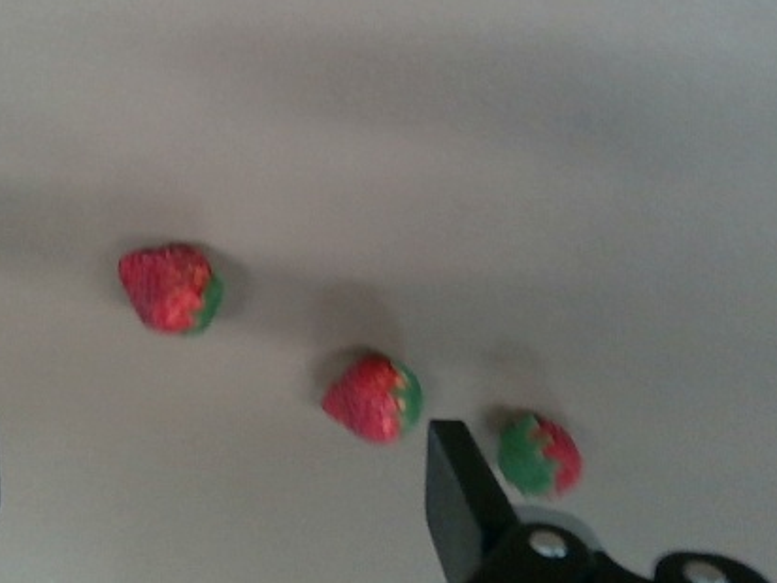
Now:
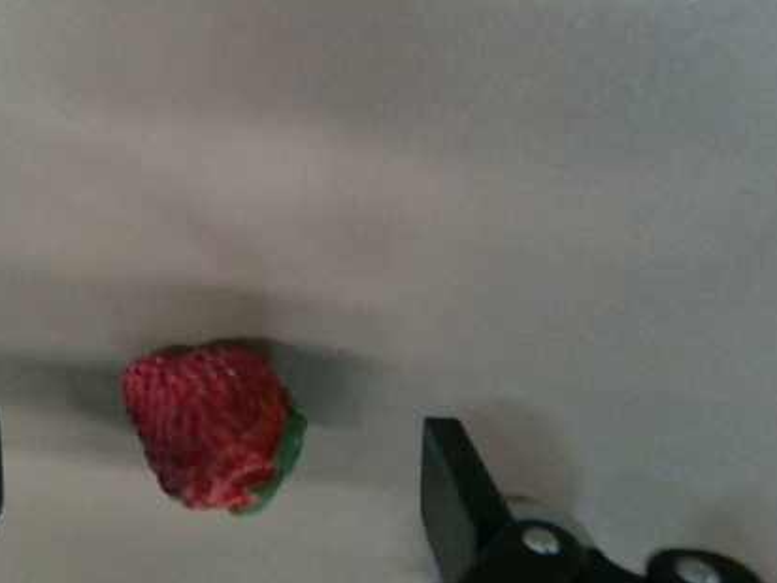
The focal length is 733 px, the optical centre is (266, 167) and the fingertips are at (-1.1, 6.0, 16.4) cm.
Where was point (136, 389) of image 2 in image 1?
[125, 270]
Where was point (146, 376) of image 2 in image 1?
[131, 263]
